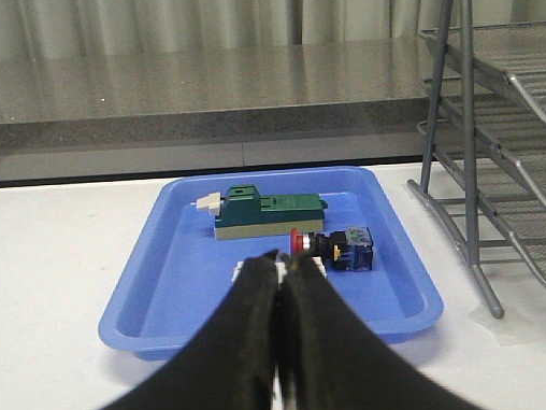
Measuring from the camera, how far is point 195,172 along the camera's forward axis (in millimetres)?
775

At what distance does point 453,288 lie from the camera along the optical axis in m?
0.474

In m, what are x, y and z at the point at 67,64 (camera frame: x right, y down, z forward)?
(-0.457, -0.313, 1.162)

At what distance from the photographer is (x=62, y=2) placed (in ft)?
3.929

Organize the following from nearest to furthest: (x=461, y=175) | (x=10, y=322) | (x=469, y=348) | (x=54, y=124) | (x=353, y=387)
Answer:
(x=353, y=387)
(x=469, y=348)
(x=10, y=322)
(x=461, y=175)
(x=54, y=124)

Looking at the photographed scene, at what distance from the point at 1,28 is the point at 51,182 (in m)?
0.659

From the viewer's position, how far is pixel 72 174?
2.538ft

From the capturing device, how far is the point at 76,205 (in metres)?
0.699

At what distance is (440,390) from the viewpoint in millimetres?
69

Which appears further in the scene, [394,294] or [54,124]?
[54,124]

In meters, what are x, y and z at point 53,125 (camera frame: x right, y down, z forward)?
(-0.304, -0.111, 0.731)

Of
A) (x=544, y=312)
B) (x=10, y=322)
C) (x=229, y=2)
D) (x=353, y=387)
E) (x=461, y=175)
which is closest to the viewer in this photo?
(x=353, y=387)

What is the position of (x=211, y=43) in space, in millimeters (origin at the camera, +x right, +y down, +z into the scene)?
(-147, -383, 1231)

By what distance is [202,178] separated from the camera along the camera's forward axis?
0.676 m

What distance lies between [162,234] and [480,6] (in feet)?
3.303

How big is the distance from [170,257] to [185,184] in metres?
0.139

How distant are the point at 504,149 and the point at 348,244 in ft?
0.528

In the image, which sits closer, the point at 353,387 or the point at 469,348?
the point at 353,387

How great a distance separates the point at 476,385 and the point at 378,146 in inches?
16.96

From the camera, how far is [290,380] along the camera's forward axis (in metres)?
0.094

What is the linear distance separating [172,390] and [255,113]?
2.207 feet

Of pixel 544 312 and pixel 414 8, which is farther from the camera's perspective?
pixel 414 8

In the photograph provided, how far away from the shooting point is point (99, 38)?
3.967 ft
